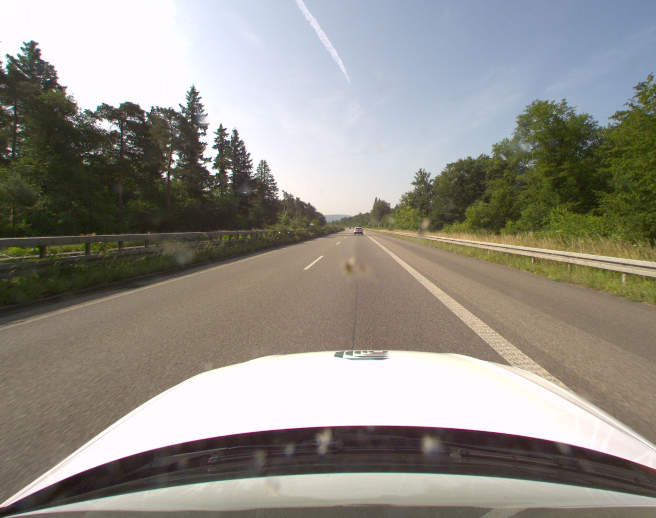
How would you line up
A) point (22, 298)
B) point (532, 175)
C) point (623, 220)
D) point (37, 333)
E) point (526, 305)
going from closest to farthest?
point (37, 333), point (526, 305), point (22, 298), point (623, 220), point (532, 175)

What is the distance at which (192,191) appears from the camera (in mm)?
69065

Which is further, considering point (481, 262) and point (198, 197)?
point (198, 197)

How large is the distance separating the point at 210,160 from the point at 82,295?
2791 inches

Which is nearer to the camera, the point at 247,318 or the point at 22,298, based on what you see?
the point at 247,318

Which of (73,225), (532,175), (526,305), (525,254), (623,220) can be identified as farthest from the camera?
(532,175)

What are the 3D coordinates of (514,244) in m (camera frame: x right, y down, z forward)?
(8.05, -0.60, 13.50)

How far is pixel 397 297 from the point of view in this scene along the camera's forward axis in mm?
7178

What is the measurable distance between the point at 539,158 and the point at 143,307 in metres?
48.4

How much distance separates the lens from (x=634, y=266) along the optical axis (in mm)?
6807

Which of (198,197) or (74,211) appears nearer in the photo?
(74,211)

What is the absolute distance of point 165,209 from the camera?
62.2m

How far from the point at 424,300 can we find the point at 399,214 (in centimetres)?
6762

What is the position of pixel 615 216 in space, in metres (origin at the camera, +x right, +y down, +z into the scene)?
(17.27, -2.50, 18.18)

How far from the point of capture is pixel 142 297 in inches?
323

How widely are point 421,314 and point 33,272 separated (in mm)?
8476

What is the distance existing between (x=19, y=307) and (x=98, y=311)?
1560mm

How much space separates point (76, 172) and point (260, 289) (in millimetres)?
46307

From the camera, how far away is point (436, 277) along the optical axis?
32.3ft

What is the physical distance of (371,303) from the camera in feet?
22.0

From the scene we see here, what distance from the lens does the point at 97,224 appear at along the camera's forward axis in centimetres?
4324

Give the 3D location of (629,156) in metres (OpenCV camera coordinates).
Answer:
(18.44, -6.15, 18.04)

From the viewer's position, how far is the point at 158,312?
665 cm
